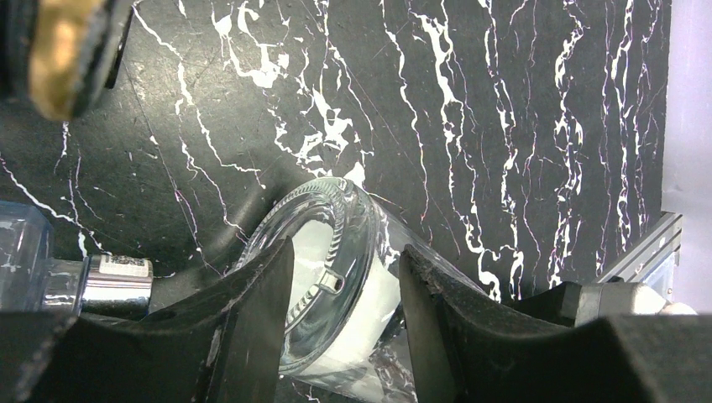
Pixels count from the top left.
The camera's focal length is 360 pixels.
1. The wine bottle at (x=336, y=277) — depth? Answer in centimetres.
15.8 centimeters.
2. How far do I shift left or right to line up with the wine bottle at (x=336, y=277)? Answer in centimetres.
Left 0.3 centimeters.
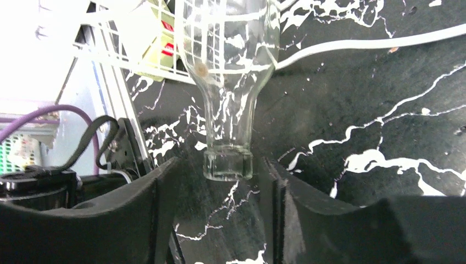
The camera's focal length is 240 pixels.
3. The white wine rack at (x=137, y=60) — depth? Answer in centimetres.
22.7 centimeters.
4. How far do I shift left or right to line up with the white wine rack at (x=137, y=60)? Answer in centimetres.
Left 8.2 centimeters.
